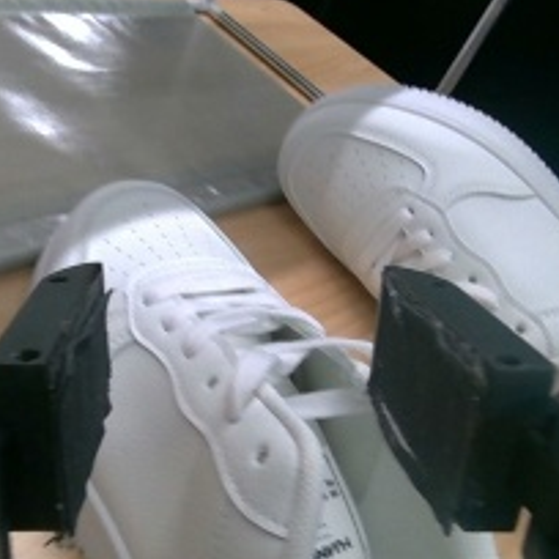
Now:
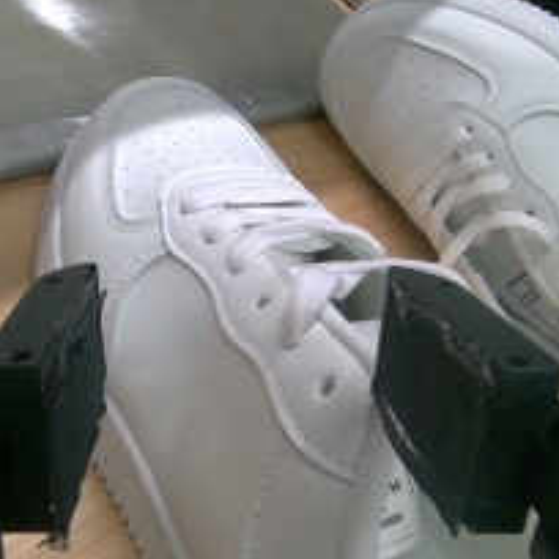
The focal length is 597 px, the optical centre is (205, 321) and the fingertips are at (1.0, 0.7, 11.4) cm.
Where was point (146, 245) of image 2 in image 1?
[114, 333]
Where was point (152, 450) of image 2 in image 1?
[121, 518]
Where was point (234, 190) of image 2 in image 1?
[192, 281]
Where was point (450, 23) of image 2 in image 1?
[387, 120]
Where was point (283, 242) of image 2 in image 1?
[233, 327]
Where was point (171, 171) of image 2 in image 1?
[136, 266]
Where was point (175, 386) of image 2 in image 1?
[139, 459]
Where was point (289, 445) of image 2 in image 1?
[232, 508]
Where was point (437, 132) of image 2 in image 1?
[383, 214]
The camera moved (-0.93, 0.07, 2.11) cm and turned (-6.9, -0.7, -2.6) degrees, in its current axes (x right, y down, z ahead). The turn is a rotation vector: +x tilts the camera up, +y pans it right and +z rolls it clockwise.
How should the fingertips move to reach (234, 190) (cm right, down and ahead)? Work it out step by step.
Match in image 1: (192, 281)
Lens distortion: small
Corrected for the turn = (192, 281) rotated by (6.9, 0.7, 2.6) degrees = (203, 207)
Parallax in x = 203 - 234 = -31 px
Pixels from centre = 203 - 205 = -2 px
Depth = (focal length * move right - pixels from centre * move ahead) / parallax = (597 * (-0.93) - (-2) * 2.11) / (-31) = (-555.21 - (-4.22)) / (-31) = -550.99 / (-31) = 17.8 cm
Right of the camera = (x - centre x) * depth / focal length = (234 - 205) * 17.8 / 597 = 0.9 cm
Down from the camera = (y - centre y) * depth / focal length = (190 - 321) * 17.8 / 597 = -3.9 cm
Offset = (right, down, depth) - fingertips = (0.9, -3.9, 17.8) - (1.0, 0.7, 11.4) = (-0.1, -4.6, 6.4) cm
Would the fingertips close on that exact spot? no
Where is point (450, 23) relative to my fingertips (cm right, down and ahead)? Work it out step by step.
Match in image 1: (387, 120)
Lens distortion: small
Corrected for the turn = (387, 120) rotated by (6.9, 0.7, 2.6) degrees = (415, 44)
Parallax in x = 415 - 450 = -35 px
Pixels from centre = 415 - 205 = 210 px
Depth = (focal length * move right - pixels from centre * move ahead) / parallax = (597 * (-0.93) - 210 * 2.11) / (-35) = (-555.21 - 443.1) / (-35) = -998.31 / (-35) = 28.5 cm
Right of the camera ≈ 11.8 cm
Down from the camera ≈ -14.4 cm
Offset = (right, down, depth) - fingertips = (11.8, -14.4, 28.5) - (1.0, 0.7, 11.4) = (10.8, -15.1, 17.1) cm
Would the fingertips close on that exact spot? no
